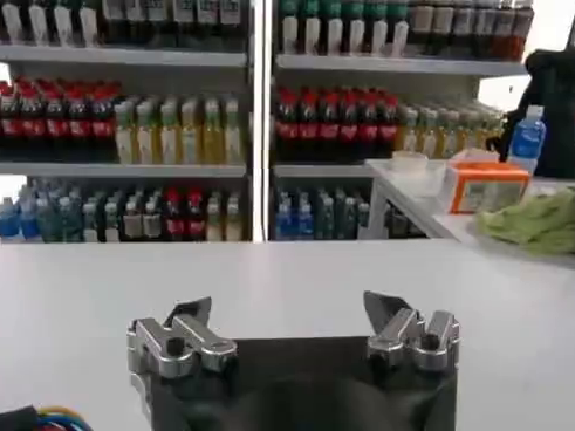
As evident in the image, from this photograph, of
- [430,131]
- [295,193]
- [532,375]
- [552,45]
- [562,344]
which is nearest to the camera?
[532,375]

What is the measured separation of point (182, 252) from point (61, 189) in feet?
3.613

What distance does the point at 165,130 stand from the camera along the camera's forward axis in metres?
1.285

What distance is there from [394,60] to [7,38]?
1223mm

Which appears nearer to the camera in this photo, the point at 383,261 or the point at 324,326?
the point at 324,326

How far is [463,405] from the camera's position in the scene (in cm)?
34.0

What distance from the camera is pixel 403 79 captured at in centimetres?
161.9

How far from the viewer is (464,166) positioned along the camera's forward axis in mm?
802

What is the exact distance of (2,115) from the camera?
3.986 feet

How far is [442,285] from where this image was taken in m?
0.534

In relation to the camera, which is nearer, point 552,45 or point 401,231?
point 401,231

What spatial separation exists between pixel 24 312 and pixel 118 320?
0.112 metres

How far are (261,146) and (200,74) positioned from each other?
562mm

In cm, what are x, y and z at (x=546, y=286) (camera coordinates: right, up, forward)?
(36.1, -9.9, 54.1)

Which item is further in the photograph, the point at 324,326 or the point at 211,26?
the point at 211,26

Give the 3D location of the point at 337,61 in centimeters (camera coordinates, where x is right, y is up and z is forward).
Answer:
(16.2, 49.7, 126.1)

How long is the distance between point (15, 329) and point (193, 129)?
980mm

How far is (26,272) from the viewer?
0.513 metres

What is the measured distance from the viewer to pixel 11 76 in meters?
1.481

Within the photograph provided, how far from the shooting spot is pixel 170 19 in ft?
3.976

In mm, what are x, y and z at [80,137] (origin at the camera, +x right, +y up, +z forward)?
(-685, 256, 1264)

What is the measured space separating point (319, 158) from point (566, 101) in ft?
2.432

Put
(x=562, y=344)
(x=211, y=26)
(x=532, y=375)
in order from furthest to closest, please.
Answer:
(x=211, y=26)
(x=562, y=344)
(x=532, y=375)
